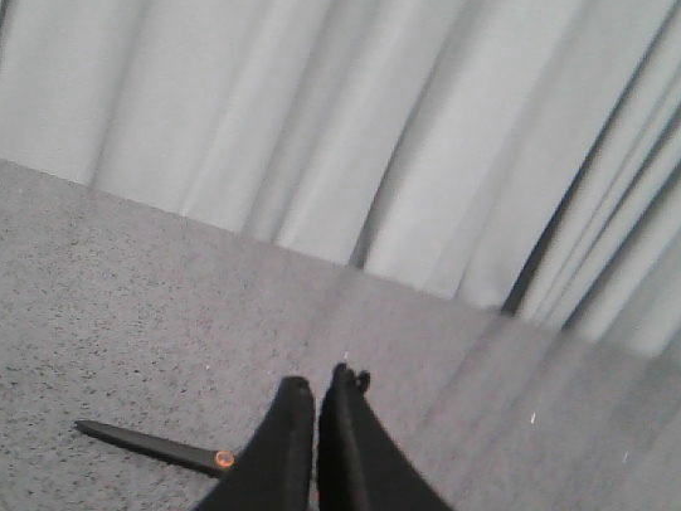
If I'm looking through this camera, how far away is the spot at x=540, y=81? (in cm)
It's about 65.2 centimetres away.
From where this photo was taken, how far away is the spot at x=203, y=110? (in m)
0.575 metres from the camera.
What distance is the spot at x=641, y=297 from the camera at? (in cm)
87.4 centimetres, roughly.
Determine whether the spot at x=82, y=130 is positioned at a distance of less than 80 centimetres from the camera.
yep
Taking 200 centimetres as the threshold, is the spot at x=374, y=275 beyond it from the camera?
nope
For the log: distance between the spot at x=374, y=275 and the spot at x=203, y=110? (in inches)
10.8 inches
